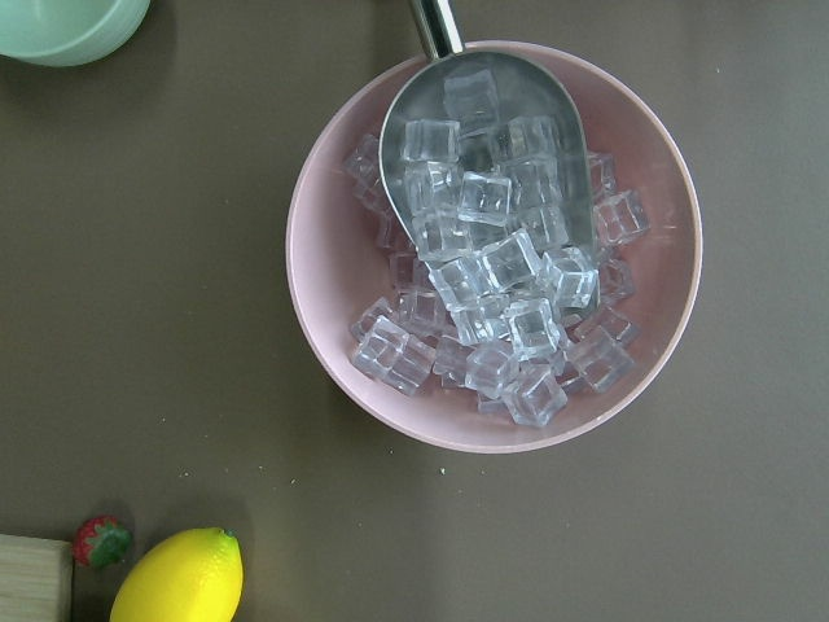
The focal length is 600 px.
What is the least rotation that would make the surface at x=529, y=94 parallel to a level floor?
44°.

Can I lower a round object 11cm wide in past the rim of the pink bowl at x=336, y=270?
Yep.

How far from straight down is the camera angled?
6°.

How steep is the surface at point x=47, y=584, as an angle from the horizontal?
8°.

